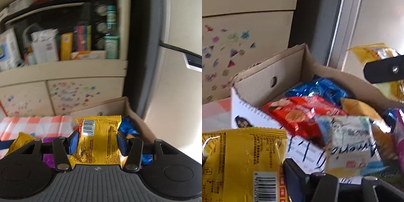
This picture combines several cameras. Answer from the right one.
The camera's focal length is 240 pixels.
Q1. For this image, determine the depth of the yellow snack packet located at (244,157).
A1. It's 5.3 inches away.

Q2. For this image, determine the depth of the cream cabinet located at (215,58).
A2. It's 14.3 inches away.

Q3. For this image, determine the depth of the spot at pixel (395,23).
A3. It's 20.3 inches away.

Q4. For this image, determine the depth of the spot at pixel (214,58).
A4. It's 14.3 inches away.

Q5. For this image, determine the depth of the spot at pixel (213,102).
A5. It's 15.6 inches away.

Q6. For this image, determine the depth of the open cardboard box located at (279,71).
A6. It's 15.3 inches away.

